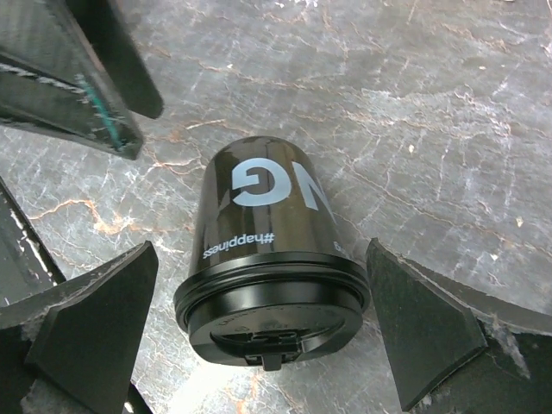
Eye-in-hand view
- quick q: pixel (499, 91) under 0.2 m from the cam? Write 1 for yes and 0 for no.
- 0
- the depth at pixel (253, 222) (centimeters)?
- 15.4 cm
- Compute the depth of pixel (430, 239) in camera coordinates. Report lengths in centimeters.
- 21.3 cm
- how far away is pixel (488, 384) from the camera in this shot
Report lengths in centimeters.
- 7.0 cm
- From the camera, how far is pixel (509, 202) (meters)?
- 0.209 m
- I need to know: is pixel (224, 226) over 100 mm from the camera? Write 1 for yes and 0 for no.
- 1
